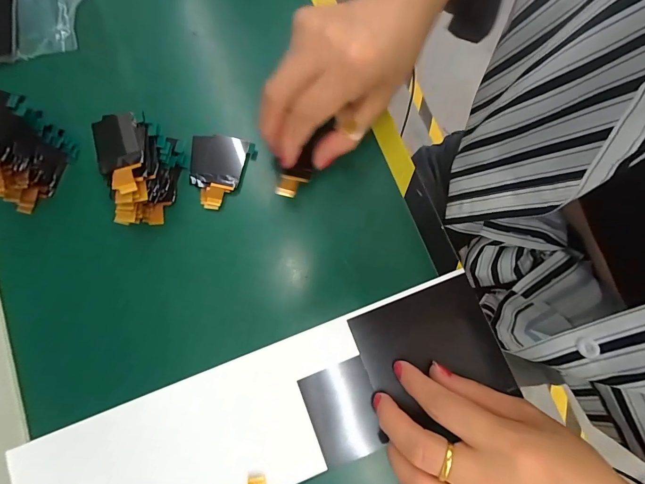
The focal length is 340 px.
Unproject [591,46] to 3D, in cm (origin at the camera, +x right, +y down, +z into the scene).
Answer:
(13.8, -10.0, 17.6)

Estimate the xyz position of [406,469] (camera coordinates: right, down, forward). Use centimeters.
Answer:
(4.5, 12.1, 18.2)

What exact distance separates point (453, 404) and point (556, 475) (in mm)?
54

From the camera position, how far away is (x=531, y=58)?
237mm

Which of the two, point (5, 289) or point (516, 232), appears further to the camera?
point (516, 232)

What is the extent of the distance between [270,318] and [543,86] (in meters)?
0.225

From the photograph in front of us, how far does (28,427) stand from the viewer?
0.212 metres

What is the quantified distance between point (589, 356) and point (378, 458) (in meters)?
0.154

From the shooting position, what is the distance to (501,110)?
9.73 inches

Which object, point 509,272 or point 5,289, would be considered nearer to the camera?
point 5,289

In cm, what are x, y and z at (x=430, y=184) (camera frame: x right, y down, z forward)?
(13.5, -7.2, 42.8)

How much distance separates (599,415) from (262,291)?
29.4 centimetres

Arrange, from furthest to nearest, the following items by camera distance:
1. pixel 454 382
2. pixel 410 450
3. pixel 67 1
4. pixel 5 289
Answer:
pixel 67 1 → pixel 5 289 → pixel 454 382 → pixel 410 450

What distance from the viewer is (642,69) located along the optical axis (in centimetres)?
17.1

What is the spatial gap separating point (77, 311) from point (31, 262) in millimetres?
48

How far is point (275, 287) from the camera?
242mm

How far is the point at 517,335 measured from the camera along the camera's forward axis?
329mm

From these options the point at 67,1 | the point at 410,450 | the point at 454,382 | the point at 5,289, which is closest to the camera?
the point at 410,450

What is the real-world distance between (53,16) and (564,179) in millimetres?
400

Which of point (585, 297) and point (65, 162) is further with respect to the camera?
point (585, 297)

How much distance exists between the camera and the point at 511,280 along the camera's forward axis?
321mm

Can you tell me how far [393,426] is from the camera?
0.631 ft

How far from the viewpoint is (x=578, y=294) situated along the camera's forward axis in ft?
0.920
